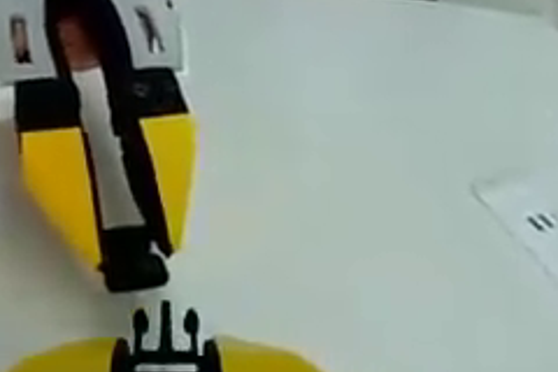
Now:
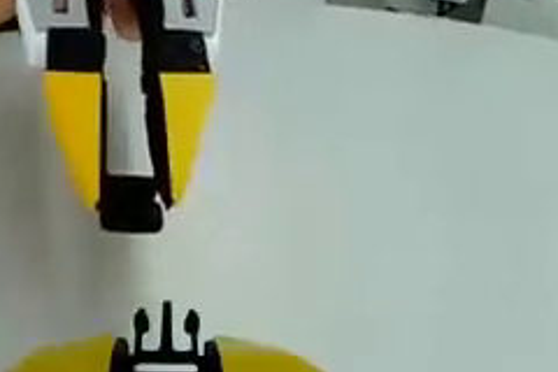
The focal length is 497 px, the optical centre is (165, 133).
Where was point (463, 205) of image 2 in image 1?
[213, 196]
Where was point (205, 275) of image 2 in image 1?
out of view
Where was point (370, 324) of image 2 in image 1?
out of view
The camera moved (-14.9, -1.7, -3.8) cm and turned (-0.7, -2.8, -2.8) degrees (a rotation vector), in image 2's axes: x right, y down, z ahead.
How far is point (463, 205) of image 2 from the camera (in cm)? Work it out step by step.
Same point in image 1: (213, 196)
Lens distortion: too large to triangulate
Estimated depth ≈ 25.9 cm
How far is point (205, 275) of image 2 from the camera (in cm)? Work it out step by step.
Same point in image 1: out of view, so can't triangulate
Estimated depth ≈ 20.9 cm
